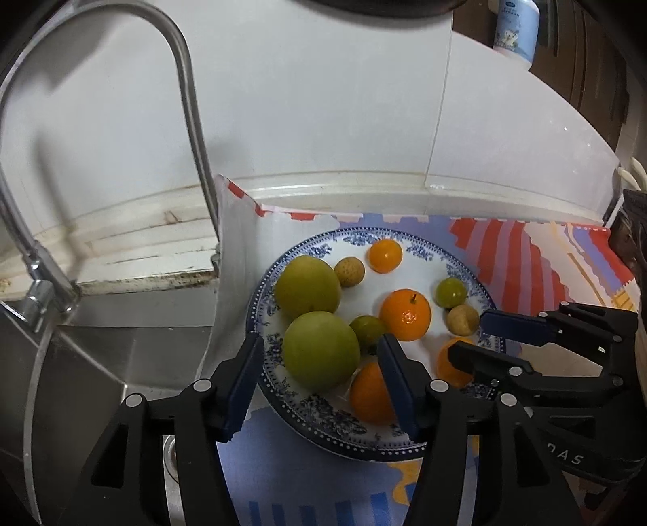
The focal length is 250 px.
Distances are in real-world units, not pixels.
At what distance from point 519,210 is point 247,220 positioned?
0.398 meters

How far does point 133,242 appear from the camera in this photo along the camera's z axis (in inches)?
9.84

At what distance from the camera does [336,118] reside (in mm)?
207

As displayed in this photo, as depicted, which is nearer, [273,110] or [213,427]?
[213,427]

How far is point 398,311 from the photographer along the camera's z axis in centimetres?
16.6

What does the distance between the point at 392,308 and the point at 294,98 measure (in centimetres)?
20.2

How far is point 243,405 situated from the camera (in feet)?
0.265

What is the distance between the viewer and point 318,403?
0.143 m

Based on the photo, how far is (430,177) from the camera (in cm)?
26.7

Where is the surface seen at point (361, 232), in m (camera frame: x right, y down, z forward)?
(0.044, -0.045, 0.257)

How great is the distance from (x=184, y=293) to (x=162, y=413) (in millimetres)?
195

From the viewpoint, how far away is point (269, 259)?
0.227 metres

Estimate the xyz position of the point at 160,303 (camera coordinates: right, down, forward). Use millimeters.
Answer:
(-169, 30, 223)

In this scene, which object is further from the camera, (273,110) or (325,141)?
(325,141)

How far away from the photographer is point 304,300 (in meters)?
0.163

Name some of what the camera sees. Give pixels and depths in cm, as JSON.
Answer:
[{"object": "wall tiles", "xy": [323, 101], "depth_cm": 19.2}]

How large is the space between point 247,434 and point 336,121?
27.5cm

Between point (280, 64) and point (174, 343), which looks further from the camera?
point (174, 343)
